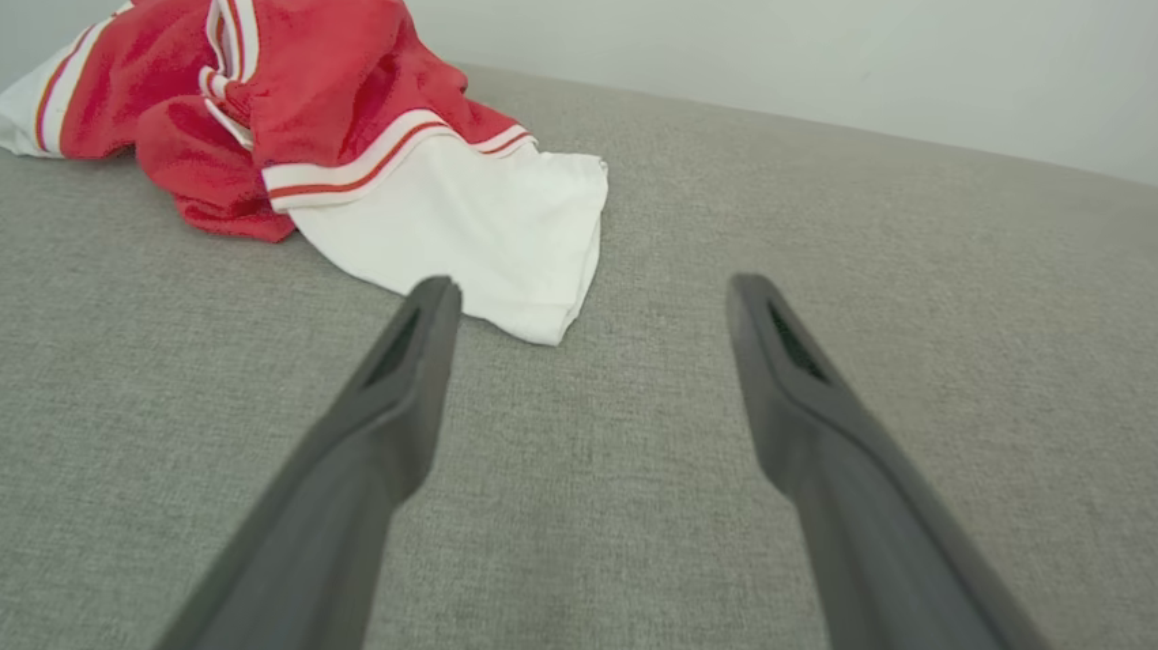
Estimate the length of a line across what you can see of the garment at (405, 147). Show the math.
Physical span ≈ 26.6 cm
Edge pixels: (79, 36), (599, 214)
Span in pixels = sqrt((599 - 79)^2 + (214 - 36)^2) = 550 px
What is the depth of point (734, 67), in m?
0.664
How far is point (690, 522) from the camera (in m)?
0.199
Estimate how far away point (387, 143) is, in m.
0.291
